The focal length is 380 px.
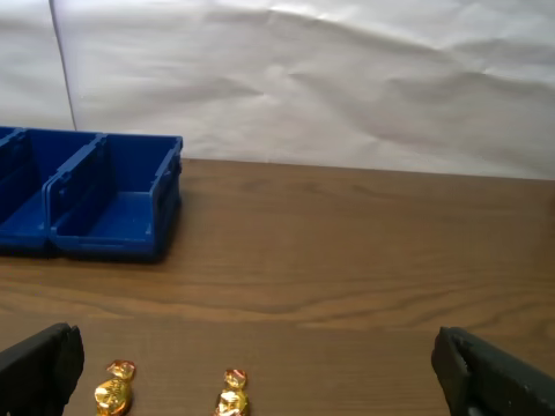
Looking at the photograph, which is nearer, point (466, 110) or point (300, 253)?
point (300, 253)

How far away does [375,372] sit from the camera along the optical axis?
286 mm

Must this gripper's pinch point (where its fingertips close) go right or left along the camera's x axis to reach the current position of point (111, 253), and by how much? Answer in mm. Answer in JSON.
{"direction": "left", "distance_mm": 155}

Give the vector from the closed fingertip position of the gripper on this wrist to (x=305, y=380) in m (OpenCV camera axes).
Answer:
(0.024, 0.094, 0.175)

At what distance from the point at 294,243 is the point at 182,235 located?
12.6 cm

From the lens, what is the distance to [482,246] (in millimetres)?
454

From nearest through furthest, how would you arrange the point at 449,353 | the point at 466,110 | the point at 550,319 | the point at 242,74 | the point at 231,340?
the point at 449,353 < the point at 231,340 < the point at 550,319 < the point at 242,74 < the point at 466,110

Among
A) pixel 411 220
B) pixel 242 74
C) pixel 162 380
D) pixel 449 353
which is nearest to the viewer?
pixel 449 353

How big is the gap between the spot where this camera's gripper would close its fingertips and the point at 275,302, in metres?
0.25

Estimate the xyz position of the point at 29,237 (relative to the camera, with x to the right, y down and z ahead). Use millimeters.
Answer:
(-230, 27, 339)

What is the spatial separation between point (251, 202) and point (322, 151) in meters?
0.17

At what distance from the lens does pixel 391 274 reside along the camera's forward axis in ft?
1.29

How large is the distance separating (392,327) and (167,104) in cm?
43.3

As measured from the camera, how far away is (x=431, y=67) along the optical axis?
554mm

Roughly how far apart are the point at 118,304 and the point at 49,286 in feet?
0.23

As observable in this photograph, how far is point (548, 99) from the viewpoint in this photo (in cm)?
58.6

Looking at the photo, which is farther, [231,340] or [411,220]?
[411,220]

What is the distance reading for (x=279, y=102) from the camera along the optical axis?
56.4 centimetres

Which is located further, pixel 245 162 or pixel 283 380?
pixel 245 162

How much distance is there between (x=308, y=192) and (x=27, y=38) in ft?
1.46

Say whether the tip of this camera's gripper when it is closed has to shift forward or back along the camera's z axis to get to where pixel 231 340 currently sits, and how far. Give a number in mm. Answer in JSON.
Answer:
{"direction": "forward", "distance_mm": 201}

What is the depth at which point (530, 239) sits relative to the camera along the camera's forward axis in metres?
0.48

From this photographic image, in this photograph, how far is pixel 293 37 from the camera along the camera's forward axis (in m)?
0.52

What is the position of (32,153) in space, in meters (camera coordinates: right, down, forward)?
(-0.301, -0.068, 0.451)

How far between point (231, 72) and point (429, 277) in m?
0.38

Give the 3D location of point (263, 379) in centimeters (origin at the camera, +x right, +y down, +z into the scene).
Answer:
(-1.1, 12.4, 27.1)

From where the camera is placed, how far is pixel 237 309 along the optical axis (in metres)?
0.33
